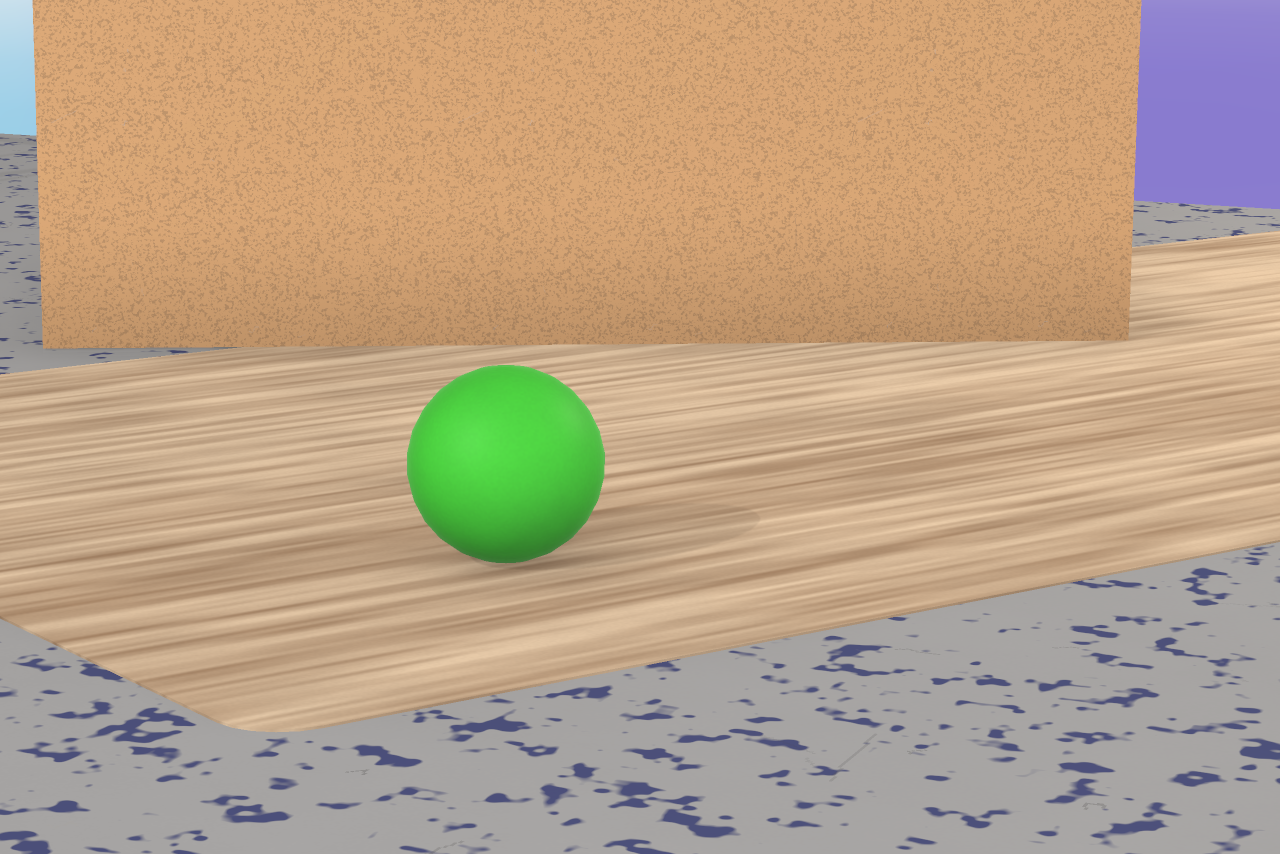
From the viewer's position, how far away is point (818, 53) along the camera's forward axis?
0.878 meters

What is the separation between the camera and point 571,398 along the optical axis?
63.4 centimetres

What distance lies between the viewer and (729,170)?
2.896ft

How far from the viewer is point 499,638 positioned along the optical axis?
0.587m

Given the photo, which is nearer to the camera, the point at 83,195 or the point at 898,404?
the point at 898,404

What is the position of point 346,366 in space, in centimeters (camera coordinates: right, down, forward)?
(-7.8, -1.6, 85.3)

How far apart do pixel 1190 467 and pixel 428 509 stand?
0.198 meters

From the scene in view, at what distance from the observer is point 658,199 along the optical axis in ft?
2.896

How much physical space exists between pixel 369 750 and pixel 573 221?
0.377 meters

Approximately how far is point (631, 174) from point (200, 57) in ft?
0.395

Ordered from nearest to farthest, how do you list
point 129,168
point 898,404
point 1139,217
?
point 898,404 → point 129,168 → point 1139,217

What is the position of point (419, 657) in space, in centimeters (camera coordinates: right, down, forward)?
(-3.9, 4.1, 57.4)

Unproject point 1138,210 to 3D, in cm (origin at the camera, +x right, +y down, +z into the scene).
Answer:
(18.2, -7.9, 117.5)

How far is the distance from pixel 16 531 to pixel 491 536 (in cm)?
10.7

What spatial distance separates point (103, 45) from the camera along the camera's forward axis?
862 millimetres

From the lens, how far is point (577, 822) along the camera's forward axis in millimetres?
486

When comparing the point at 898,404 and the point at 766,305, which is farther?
the point at 766,305

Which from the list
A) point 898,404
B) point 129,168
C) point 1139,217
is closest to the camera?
point 898,404

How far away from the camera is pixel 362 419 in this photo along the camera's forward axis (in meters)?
0.784

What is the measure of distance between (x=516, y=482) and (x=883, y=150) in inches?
11.47

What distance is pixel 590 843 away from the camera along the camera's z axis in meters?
0.477

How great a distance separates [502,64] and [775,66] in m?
0.074

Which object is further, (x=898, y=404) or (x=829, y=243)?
(x=829, y=243)
